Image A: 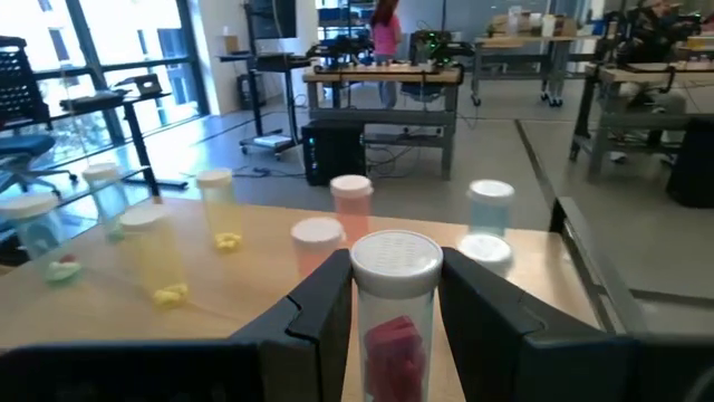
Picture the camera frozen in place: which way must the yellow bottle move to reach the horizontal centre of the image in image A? Right
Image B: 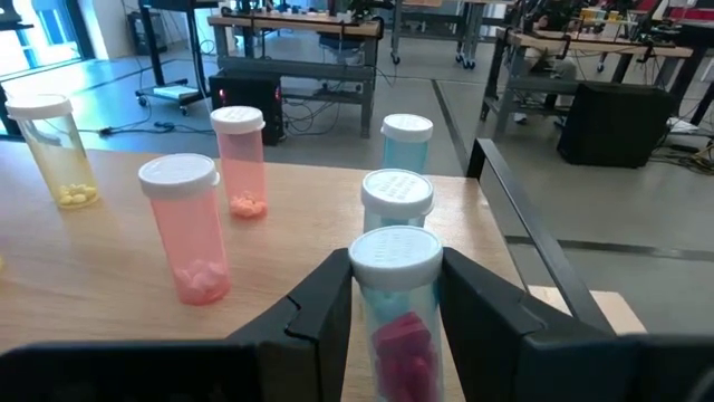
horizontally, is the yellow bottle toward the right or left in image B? Left
